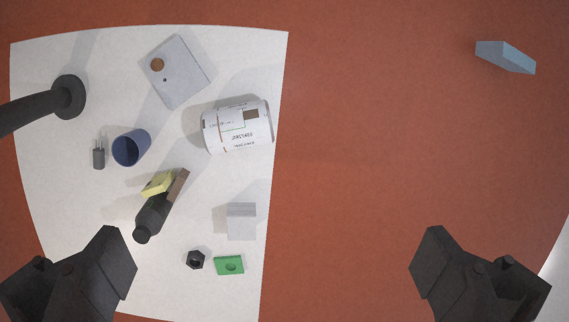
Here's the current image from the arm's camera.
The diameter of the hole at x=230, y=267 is 2.5 cm.
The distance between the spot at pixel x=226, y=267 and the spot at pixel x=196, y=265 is 6.9 cm.
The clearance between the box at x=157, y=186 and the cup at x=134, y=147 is 4.7 cm.
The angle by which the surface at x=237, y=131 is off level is 2°.
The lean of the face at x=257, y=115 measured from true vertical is 59°.
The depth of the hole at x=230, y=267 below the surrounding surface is 0.8 cm.
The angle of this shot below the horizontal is 69°.
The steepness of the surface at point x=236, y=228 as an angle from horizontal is 0°.
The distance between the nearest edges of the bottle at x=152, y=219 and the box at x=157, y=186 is 1.4 cm.
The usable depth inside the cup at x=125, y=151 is 6.2 cm.
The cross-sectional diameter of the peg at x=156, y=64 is 2.3 cm.
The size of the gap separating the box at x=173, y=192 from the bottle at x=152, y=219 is 0.9 cm.
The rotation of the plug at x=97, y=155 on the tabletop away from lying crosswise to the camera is 78°.
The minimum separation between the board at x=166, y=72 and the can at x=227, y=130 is 3.6 cm.
